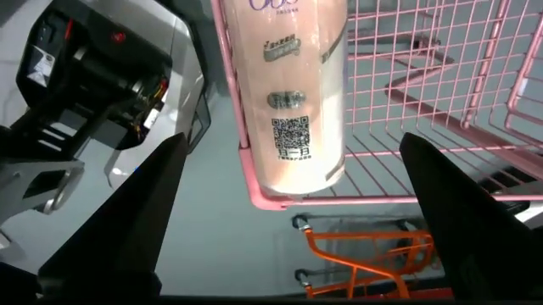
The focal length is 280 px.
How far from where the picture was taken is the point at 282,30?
0.555 feet

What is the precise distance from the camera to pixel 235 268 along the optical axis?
5.031ft

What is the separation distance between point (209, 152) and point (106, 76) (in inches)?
17.14

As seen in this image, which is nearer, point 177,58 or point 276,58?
point 276,58

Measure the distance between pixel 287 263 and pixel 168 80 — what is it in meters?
1.183

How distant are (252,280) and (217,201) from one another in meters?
0.704

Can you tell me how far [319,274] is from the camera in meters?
1.607

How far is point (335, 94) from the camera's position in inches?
8.03

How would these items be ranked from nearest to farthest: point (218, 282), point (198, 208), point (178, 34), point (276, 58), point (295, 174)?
point (276, 58), point (295, 174), point (178, 34), point (198, 208), point (218, 282)

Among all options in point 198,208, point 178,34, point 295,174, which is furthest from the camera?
point 198,208

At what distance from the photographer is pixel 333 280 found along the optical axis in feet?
5.433

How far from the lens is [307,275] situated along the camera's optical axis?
160.1cm

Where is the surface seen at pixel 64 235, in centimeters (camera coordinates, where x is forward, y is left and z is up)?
(126.9, 91.5, -37.5)

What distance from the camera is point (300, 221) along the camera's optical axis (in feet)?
4.294

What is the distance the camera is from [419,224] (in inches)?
57.90

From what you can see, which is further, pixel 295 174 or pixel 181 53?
pixel 181 53

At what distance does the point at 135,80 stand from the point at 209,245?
0.932m

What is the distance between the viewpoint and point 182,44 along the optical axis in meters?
0.652

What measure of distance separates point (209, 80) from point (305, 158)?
28.01 inches

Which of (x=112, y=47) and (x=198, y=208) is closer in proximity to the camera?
(x=112, y=47)

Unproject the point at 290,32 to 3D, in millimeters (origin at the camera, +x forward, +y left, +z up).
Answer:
(170, -14, 73)

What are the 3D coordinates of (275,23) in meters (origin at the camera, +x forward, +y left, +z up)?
(0.168, -0.005, 0.078)

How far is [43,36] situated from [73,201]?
71.1 centimetres
